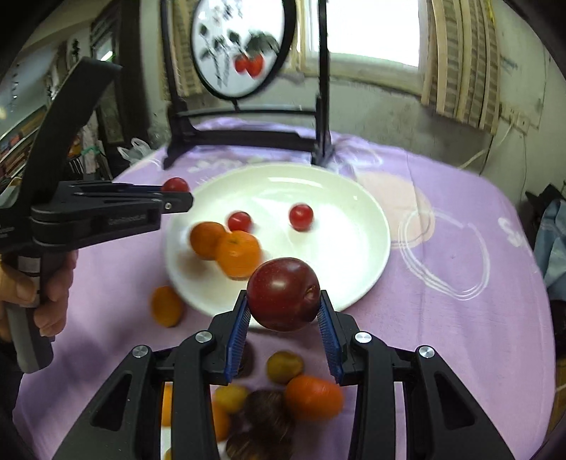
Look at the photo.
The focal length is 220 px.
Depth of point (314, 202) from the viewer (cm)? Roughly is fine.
29
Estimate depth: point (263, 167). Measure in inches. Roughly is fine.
13
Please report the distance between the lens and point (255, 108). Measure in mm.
343
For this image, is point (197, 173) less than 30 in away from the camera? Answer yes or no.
Yes.
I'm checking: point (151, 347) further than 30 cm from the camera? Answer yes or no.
No.
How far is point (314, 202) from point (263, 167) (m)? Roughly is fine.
0.10
